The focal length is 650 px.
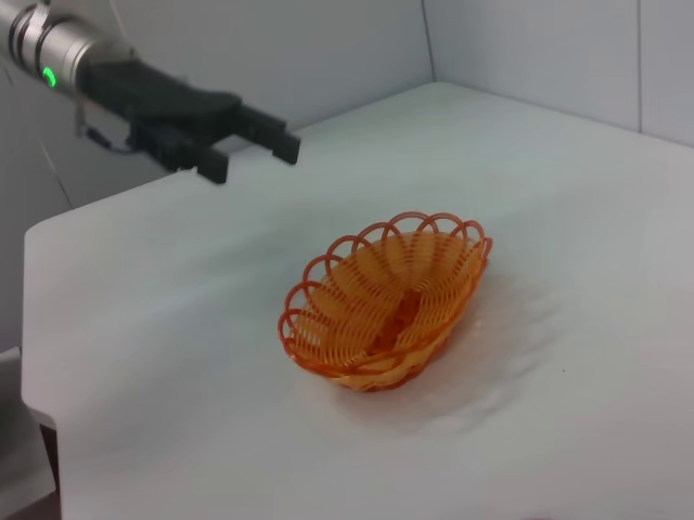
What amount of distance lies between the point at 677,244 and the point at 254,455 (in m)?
0.34

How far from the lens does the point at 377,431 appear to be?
0.39 m

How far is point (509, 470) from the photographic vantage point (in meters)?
0.35

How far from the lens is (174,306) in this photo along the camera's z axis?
59.1 cm

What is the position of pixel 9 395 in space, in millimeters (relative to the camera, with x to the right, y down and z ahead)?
(-507, 198, 975)

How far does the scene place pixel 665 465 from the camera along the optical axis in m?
0.33

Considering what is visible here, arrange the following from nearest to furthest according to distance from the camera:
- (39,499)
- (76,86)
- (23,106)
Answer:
(76,86)
(39,499)
(23,106)

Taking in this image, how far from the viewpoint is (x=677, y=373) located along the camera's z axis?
0.38 meters

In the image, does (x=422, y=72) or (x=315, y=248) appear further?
(x=422, y=72)

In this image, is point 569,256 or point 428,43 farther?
point 428,43

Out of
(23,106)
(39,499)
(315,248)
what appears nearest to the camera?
(315,248)

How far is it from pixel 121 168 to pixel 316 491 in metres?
0.82

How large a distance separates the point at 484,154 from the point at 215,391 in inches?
16.25

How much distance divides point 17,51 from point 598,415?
18.32 inches

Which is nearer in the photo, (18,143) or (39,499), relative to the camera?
(39,499)

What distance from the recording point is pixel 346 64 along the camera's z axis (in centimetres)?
97.2

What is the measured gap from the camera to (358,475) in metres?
0.37

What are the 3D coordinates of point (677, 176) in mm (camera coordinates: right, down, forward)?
(282, -75, 580)

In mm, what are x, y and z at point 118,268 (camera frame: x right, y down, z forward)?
(-246, 7, 691)

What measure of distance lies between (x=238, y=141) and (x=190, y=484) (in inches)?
25.41

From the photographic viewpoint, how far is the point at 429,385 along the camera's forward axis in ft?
1.37

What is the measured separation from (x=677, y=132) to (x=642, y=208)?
0.459ft

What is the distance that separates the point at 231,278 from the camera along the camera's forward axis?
1.998 feet
